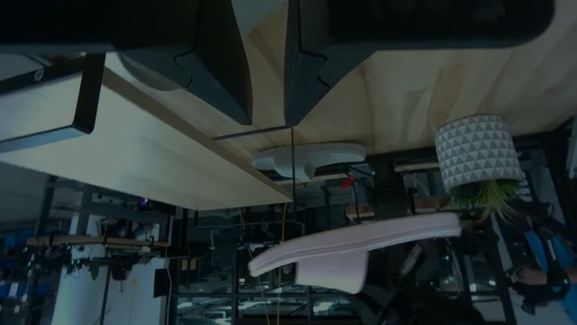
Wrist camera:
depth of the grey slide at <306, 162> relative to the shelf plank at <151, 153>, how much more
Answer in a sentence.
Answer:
Seen from the camera, the grey slide at <306, 162> lies further off than the shelf plank at <151, 153> by about 15.6 inches.
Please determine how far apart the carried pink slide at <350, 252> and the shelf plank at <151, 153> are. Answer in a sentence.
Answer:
The vector from the carried pink slide at <350, 252> to the shelf plank at <151, 153> has a length of 8.7 inches.
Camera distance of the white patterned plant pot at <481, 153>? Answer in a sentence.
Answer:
The range from the camera to the white patterned plant pot at <481, 153> is 20.9 inches.
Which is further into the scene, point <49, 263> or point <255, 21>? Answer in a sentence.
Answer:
Of point <49, 263> and point <255, 21>, the one farther from the camera is point <49, 263>.
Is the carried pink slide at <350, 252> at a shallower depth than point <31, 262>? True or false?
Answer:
True.
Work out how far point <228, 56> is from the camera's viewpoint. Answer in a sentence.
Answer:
Point <228, 56> sits 3.1 inches from the camera.
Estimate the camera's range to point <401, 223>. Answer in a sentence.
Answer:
Point <401, 223> is at a depth of 12.3 inches.
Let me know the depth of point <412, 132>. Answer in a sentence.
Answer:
The distance from the camera to point <412, 132> is 24.4 inches.
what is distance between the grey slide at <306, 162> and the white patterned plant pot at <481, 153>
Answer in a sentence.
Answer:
The direct distance between the grey slide at <306, 162> and the white patterned plant pot at <481, 153> works out to 13.3 inches.
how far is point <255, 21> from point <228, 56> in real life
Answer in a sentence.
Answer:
Between point <228, 56> and point <255, 21>, the distance is 9.2 inches.
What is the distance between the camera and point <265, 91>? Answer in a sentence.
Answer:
Point <265, 91> has a depth from the camera of 17.8 inches.
